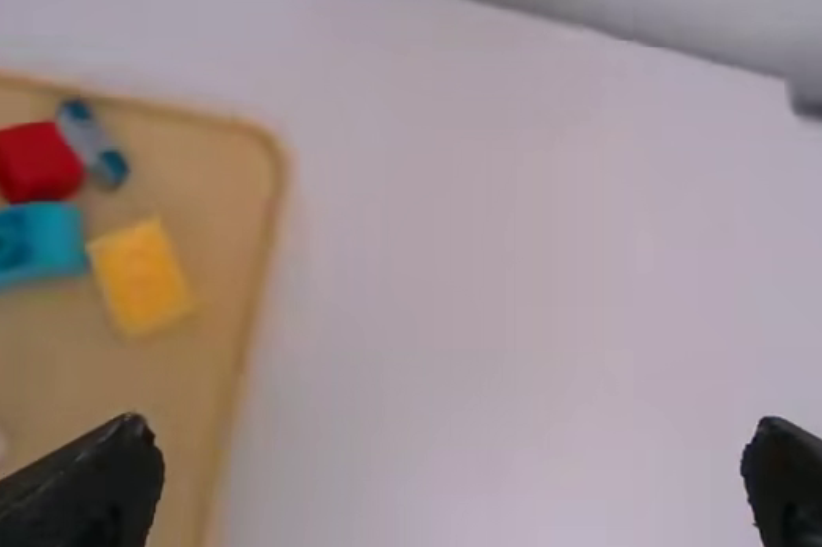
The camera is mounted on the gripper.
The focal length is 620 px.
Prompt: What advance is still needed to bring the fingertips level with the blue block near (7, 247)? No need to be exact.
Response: ~17 cm.

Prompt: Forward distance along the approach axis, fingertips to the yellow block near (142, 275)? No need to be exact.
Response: ~17 cm.

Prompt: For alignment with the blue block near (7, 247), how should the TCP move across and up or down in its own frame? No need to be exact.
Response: Left by 20 cm, down by 5 cm.

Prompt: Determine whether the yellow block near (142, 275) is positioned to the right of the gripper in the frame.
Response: No.

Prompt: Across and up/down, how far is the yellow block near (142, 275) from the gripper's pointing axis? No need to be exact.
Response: Left by 14 cm, down by 7 cm.

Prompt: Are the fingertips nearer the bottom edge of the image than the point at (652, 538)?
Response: No.

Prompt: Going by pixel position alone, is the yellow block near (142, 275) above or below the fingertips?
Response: Above.

